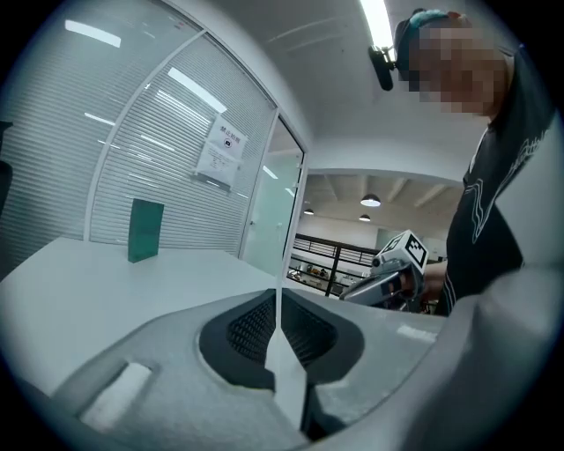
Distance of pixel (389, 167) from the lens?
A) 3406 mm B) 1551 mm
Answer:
B
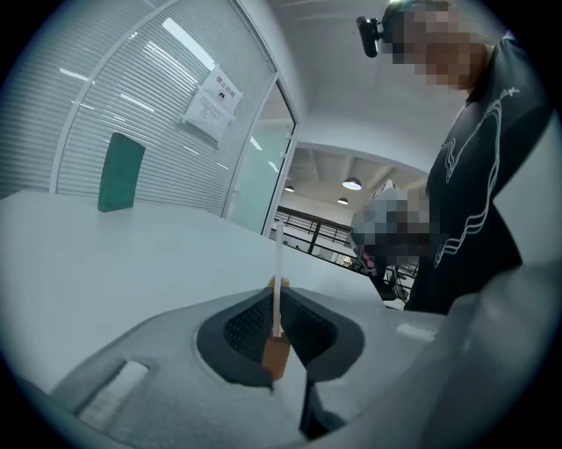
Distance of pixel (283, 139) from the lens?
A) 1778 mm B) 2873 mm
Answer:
A
